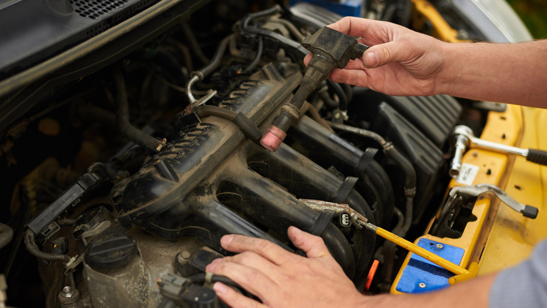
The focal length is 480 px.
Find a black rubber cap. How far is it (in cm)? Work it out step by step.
Position in the image: (110, 250)
Edges: (85, 257), (136, 244)
Size in pixels = √((136 − 85)² + (257 − 244)²) = 53 px
Actual size ≈ 6.3 cm
Distance = focal length × actual size ÷ size in pixels = 480 × 6.3 ÷ 53 = 57.1 cm
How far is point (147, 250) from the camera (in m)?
0.646
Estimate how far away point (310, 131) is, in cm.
80.4
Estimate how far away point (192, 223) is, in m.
0.633
